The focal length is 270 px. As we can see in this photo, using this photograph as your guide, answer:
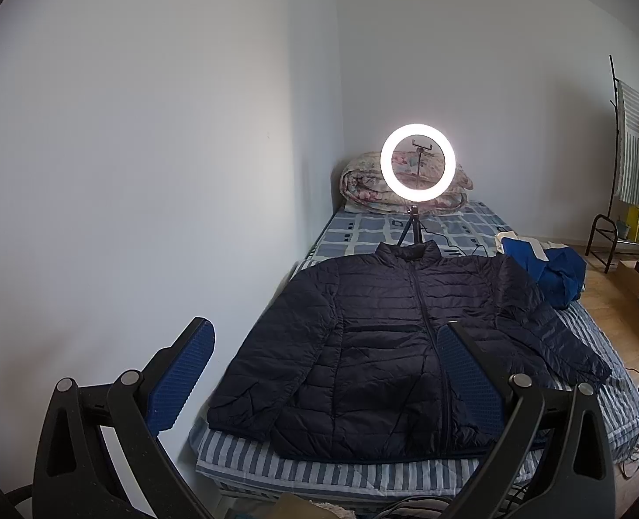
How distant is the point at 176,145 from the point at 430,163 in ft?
2.652

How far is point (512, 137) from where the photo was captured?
4.785 ft

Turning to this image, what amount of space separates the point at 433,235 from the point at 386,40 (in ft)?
4.688

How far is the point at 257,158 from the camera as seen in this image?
59.6 centimetres

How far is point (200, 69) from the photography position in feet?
1.113

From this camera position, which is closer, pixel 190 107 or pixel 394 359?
pixel 190 107

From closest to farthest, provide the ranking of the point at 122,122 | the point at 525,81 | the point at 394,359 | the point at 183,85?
the point at 122,122
the point at 183,85
the point at 394,359
the point at 525,81

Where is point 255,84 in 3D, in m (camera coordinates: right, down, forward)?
(-0.157, -0.418, 0.532)

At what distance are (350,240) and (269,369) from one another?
761mm

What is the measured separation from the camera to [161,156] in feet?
1.021

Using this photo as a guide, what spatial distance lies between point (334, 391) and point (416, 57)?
1.989 m

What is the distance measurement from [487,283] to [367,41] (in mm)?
1737

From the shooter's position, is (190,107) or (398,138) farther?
(398,138)

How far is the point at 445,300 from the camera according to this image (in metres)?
0.676

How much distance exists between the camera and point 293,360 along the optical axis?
0.503 m

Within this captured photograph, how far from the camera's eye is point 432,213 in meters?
1.425

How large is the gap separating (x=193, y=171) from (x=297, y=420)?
1.429 feet

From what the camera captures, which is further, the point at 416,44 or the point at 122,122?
the point at 416,44

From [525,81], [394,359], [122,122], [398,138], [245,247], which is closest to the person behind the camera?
[122,122]

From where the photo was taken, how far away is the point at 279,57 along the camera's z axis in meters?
0.632

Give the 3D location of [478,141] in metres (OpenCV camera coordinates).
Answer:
(1.144, -0.832, 1.548)

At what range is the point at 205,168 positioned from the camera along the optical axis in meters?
0.417

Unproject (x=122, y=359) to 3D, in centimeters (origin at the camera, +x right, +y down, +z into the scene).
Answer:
(-25.2, 13.3, 25.8)
